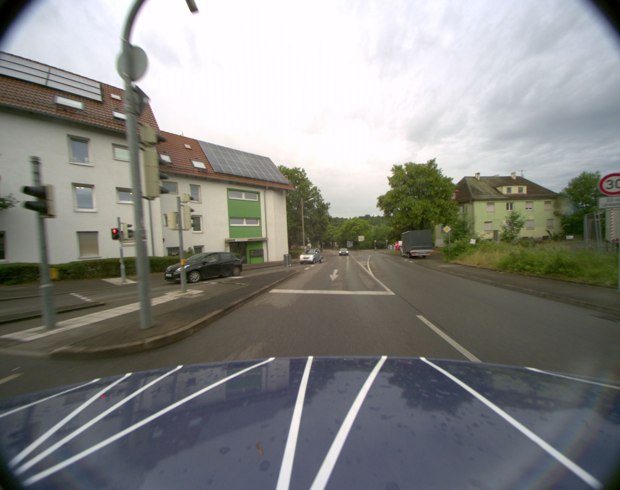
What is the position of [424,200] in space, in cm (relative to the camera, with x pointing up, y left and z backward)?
(636, -1554, -2979)

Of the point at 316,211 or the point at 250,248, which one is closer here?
the point at 250,248

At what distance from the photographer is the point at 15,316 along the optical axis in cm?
598

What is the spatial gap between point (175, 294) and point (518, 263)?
47.4 feet

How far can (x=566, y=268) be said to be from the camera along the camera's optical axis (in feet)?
25.4

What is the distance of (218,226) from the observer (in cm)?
2079

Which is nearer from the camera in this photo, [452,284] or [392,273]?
[452,284]

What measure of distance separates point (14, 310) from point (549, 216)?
55082 mm

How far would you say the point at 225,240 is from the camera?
2128cm

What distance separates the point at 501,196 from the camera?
3315cm

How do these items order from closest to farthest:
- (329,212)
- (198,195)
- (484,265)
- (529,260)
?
1. (529,260)
2. (484,265)
3. (198,195)
4. (329,212)

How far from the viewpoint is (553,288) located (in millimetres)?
7169

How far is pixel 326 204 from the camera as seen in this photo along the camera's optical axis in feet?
137

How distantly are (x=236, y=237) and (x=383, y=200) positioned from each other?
819 inches

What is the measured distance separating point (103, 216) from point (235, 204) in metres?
10.3

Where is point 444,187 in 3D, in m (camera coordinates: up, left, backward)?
(7.85, -17.56, -28.72)

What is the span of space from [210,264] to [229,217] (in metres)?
11.2

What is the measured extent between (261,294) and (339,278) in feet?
16.9

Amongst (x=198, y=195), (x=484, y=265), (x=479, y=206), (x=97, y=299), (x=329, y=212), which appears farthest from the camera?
(x=329, y=212)

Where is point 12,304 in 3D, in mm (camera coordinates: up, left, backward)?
(-2028, 10547, -7689)

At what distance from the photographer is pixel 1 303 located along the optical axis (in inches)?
302

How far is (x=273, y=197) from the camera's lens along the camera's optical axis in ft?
81.7

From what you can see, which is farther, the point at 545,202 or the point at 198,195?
the point at 545,202
